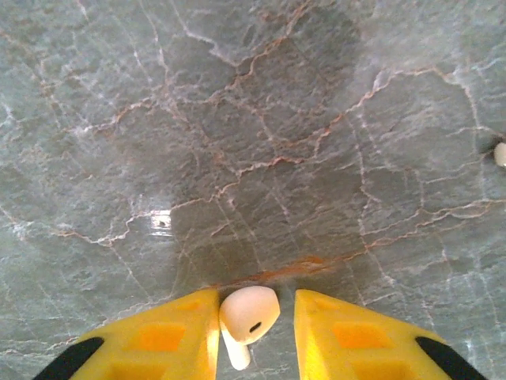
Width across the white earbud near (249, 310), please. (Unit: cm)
1.5 centimetres.

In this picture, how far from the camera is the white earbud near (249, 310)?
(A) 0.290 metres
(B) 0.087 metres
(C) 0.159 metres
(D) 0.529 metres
B

